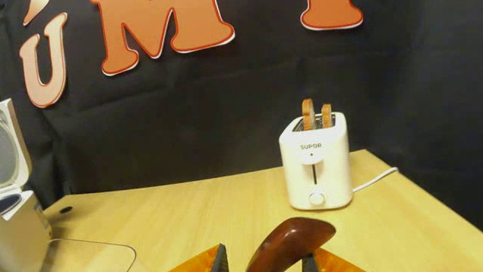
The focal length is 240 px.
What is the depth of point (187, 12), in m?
0.47
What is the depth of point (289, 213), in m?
0.45
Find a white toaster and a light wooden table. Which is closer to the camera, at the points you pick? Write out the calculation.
White toaster: pixel (317, 162), depth ≈ 39.3 cm
Light wooden table: pixel (199, 212), depth ≈ 50.4 cm
Comparison: 39.3 < 50.4
Closer: white toaster
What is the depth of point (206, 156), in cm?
63.3
